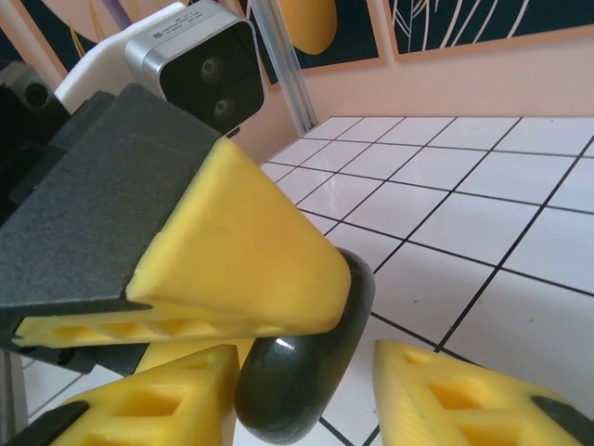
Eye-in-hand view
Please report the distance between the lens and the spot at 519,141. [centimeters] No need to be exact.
48

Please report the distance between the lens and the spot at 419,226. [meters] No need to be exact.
0.41

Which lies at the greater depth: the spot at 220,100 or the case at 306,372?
spot at 220,100

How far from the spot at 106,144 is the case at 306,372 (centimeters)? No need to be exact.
6

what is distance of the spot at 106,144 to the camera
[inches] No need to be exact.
3

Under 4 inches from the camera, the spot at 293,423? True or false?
true

